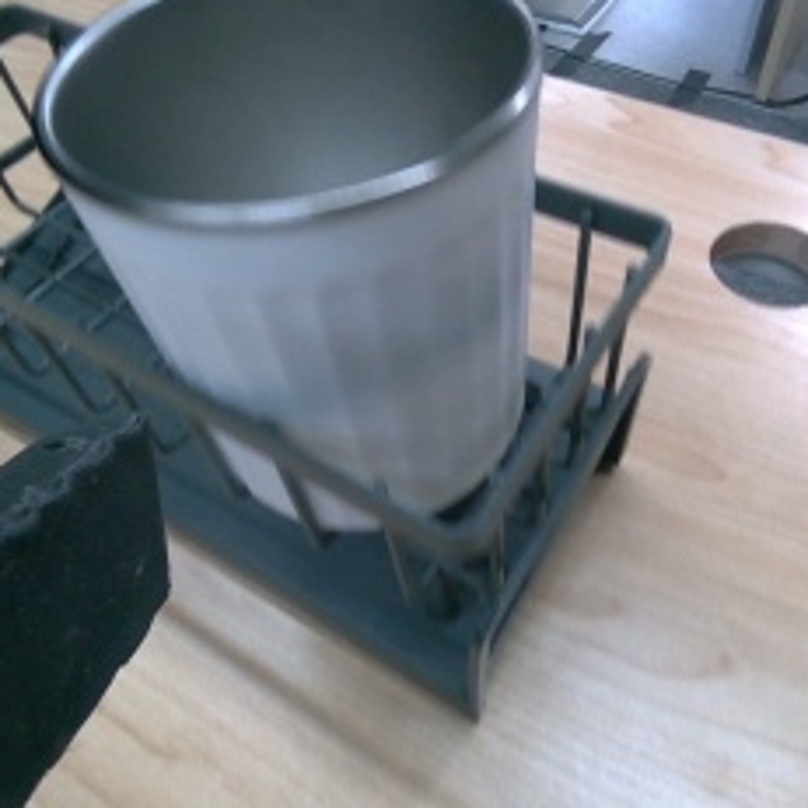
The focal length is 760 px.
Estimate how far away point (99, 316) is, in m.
0.254
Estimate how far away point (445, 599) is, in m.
0.197
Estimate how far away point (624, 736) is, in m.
0.200
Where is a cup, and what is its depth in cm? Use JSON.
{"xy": [288, 113], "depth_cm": 17.6}
